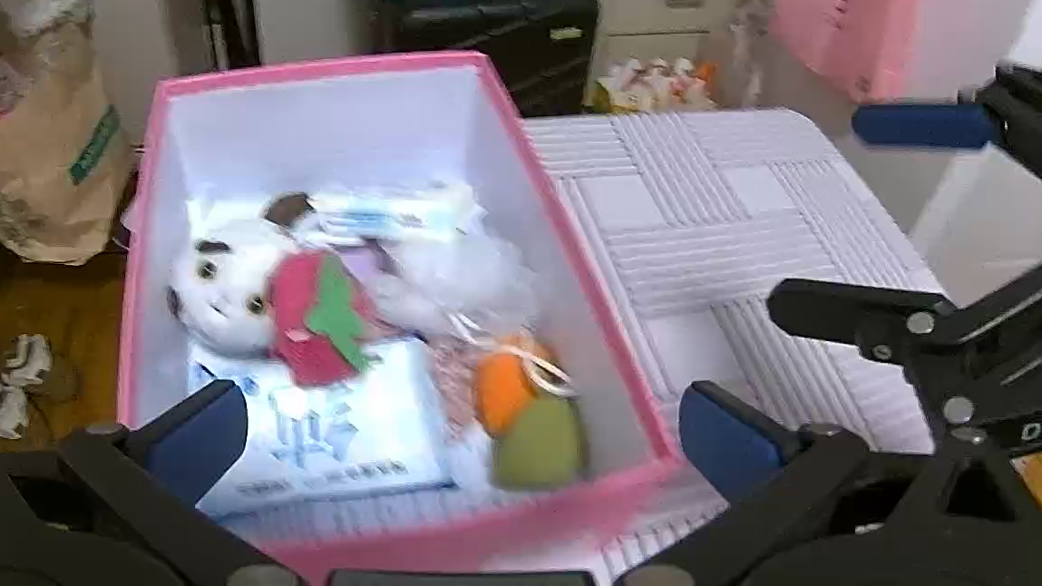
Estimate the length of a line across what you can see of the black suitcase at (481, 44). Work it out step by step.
Physical span ≈ 34.9 cm
Opposite edges: (375, 50), (594, 38)
Span in pixels = √((594 − 375)² + (50 − 38)²) = 219 px
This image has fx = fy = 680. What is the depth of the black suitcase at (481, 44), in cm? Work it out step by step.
Distance = focal length × physical span / span in pixels = 680 × 34.9 / 219 = 108.4 cm
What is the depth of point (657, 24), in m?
1.345
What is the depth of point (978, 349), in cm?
12.0
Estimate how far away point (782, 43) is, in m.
1.145
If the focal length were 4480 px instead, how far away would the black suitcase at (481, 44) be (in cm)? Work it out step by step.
Distance = focal length × physical span / span in pixels = 4480 × 34.9 / 219 = 713.9 cm
